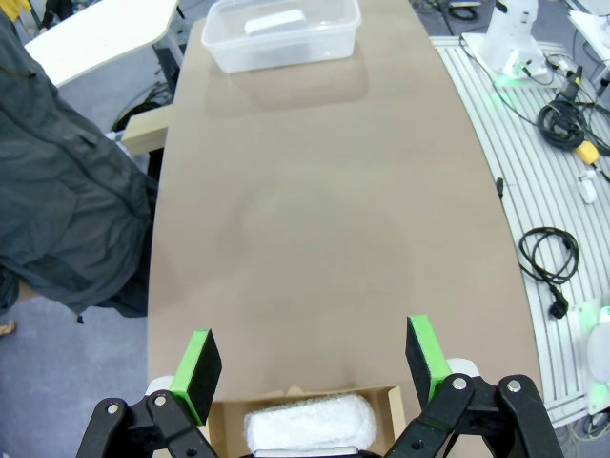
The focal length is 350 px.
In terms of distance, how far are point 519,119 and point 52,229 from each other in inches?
41.17

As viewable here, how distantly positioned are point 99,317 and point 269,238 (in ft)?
4.692

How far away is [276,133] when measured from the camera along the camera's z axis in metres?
0.621

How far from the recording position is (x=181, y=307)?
1.689 ft

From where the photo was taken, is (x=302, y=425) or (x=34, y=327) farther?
(x=34, y=327)

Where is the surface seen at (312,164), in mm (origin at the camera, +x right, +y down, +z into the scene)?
(9, -119, 586)

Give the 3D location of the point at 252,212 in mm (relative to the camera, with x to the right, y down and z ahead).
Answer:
(-90, -36, 563)

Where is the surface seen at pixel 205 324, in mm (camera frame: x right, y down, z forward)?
(-155, 138, 500)

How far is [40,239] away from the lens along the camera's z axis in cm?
44.7

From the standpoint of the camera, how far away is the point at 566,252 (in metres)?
0.598

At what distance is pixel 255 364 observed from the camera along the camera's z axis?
1.542 feet

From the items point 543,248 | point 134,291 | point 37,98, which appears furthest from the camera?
point 134,291

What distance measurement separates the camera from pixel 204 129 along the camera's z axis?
648 millimetres

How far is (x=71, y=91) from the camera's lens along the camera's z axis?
223.3 cm

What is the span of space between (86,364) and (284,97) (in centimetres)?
160.0

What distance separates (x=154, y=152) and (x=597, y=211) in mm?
1883

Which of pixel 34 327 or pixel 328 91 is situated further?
pixel 34 327

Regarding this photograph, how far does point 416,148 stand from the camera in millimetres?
577

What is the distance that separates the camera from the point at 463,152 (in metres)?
0.564

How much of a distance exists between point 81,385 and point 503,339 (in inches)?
71.20

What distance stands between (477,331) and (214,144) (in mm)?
555

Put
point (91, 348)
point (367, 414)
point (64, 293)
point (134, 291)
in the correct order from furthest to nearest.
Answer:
1. point (91, 348)
2. point (134, 291)
3. point (64, 293)
4. point (367, 414)

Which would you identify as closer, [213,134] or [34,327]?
[213,134]
